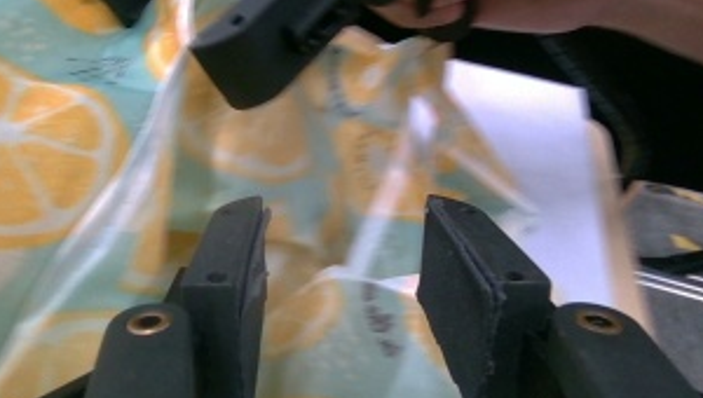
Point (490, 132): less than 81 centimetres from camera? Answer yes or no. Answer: Yes.
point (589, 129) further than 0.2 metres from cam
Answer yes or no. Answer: Yes.
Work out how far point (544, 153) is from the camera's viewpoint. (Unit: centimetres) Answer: 33.2 centimetres.
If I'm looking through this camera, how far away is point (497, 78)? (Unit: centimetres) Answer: 40.4 centimetres.
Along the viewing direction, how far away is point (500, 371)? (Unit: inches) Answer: 3.0 inches.
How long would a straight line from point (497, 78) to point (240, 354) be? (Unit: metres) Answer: 0.375 metres.
